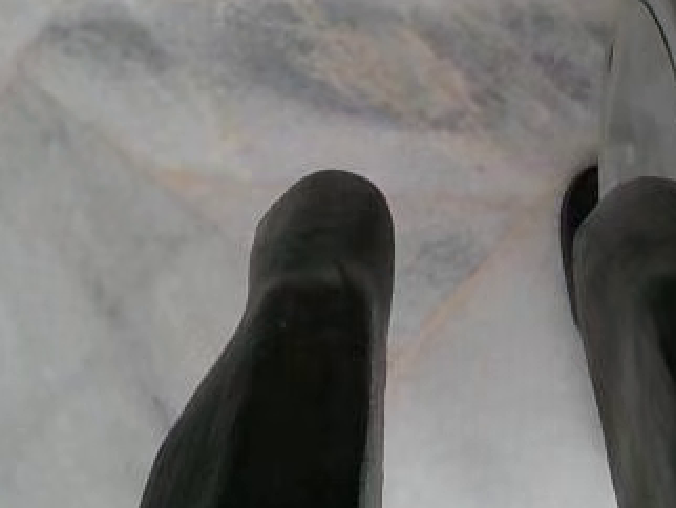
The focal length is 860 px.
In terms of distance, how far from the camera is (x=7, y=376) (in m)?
0.60

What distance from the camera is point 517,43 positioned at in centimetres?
50.7

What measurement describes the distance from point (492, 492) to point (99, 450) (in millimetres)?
259

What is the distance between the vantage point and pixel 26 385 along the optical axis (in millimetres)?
594

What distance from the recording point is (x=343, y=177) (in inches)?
4.19

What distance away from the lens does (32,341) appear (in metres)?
0.59

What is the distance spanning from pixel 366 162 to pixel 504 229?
0.10 metres

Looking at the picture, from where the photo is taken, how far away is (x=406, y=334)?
0.54 meters

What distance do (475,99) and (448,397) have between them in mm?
187

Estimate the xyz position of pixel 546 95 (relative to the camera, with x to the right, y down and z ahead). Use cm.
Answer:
(12.9, -9.6, 50.6)

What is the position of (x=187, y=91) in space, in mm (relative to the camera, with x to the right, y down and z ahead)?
(-95, -104, 551)

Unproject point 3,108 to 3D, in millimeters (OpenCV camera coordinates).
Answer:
(-218, -96, 576)

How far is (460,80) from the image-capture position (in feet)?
1.69

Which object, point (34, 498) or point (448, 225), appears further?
point (34, 498)

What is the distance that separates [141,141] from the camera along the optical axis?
0.56m

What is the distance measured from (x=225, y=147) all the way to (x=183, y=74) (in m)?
0.05

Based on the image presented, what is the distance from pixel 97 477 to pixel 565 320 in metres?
0.32

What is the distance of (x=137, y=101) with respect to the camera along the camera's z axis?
558 mm

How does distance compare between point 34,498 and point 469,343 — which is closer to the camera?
point 469,343

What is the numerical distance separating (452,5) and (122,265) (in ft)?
0.89
